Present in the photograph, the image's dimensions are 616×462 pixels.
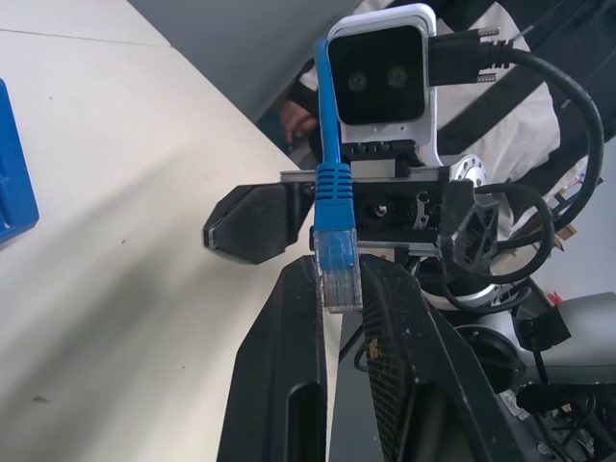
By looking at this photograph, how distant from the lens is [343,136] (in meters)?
0.185

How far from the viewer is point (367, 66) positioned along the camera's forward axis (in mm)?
160

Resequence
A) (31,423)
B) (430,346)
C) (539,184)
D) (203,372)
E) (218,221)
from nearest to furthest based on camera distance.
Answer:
1. (430,346)
2. (218,221)
3. (31,423)
4. (203,372)
5. (539,184)

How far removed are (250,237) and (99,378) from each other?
0.401 ft

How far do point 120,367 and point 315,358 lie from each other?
6.89 inches

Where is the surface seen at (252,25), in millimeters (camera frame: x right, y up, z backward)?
(-125, 468, -849)

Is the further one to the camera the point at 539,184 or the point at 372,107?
the point at 539,184

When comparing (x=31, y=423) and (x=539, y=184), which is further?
(x=539, y=184)

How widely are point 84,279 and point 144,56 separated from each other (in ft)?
1.206

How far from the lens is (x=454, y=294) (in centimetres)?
28.6

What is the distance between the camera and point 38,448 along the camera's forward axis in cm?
15.2

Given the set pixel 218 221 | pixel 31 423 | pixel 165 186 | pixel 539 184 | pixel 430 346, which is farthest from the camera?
pixel 539 184

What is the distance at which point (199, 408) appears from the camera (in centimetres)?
21.6

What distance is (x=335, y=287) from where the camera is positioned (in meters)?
0.091

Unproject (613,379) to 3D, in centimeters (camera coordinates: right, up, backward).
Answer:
(23.6, -11.4, -28.9)

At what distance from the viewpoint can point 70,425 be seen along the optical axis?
0.165 m

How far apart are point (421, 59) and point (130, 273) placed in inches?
8.14

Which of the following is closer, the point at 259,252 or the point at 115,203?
the point at 259,252

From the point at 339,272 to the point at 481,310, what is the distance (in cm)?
23.3

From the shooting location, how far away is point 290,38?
886 millimetres

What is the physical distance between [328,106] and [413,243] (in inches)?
3.09

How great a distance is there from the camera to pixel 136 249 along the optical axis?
10.20 inches

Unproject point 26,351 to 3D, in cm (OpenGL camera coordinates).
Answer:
(-12.8, -5.4, -17.1)
